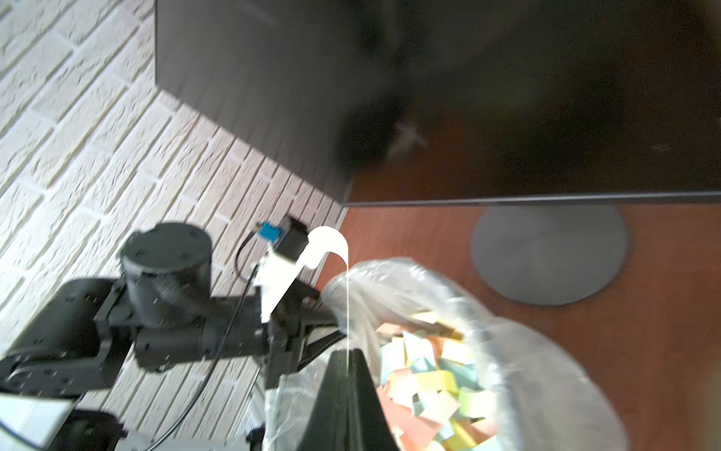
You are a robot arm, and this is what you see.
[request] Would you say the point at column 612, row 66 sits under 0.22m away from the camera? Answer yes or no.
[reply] Yes
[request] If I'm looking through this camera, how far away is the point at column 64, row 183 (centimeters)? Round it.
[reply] 52cm
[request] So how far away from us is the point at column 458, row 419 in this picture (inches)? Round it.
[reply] 9in
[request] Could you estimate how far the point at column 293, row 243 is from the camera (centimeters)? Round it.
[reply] 23cm
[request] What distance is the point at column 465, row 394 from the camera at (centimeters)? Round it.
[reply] 25cm
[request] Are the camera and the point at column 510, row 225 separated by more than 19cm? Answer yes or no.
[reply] Yes
